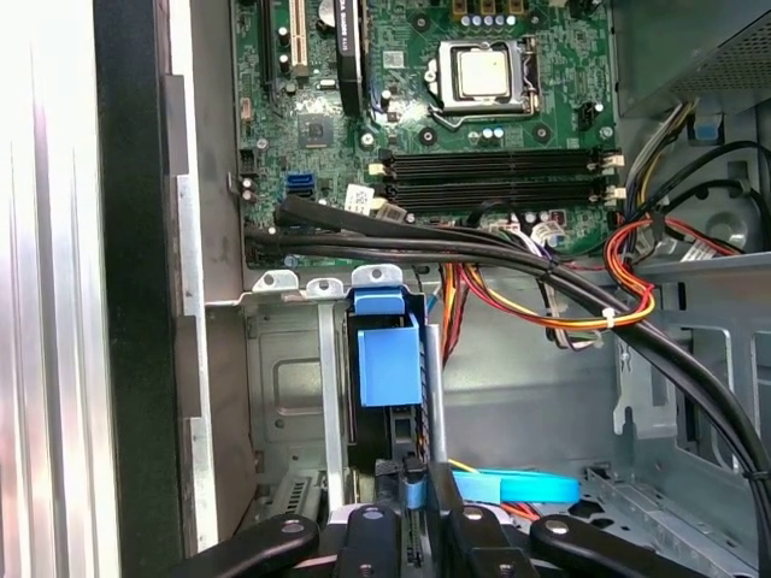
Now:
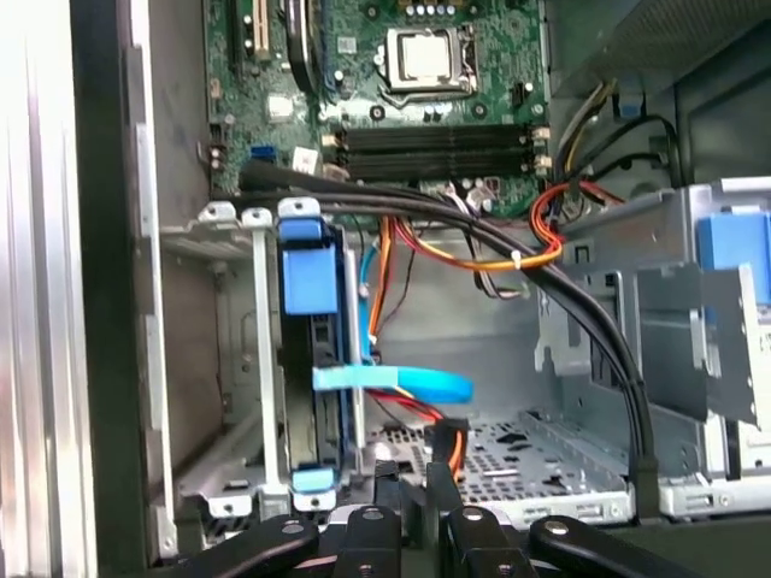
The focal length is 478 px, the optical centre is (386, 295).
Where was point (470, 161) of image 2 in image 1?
[533, 192]
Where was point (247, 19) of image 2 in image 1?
[282, 31]
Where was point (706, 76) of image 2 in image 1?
out of view
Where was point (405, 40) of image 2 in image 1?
[459, 54]
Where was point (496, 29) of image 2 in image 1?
[560, 42]
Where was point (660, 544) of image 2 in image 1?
out of view
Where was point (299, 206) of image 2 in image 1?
[376, 273]
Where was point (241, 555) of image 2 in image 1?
on the gripper
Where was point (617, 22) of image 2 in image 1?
[724, 37]
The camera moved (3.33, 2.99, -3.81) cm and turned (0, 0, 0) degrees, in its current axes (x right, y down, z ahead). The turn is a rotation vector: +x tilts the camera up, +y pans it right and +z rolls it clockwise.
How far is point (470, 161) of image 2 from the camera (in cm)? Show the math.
Same point in image 1: (533, 192)
Lens distortion: small
Corrected for the turn = (533, 192) rotated by (0, 0, 0) degrees = (533, 192)
Shift in x = 533 - 470 = 63 px
Pixels from centre = 533 - 386 = 147 px
Depth = (focal length · move right - pixels from centre · move ahead) / shift = (478 · 3.33 - 147 · (-3.81)) / 63 = (1591.74 - (-560.07)) / 63 = 2151.81 / 63 = 34.2 cm
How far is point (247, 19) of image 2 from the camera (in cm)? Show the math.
Same point in image 1: (282, 31)
Lens distortion: small
Corrected for the turn = (282, 31) rotated by (0, 0, 0) degrees = (282, 31)
Shift in x = 282 - 247 = 35 px
Pixels from centre = 282 - 386 = -104 px
Depth = (focal length · move right - pixels from centre · move ahead) / shift = (478 · 3.33 - (-104) · (-3.81)) / 35 = (1591.74 - 396.24) / 35 = 1195.5 / 35 = 34.2 cm
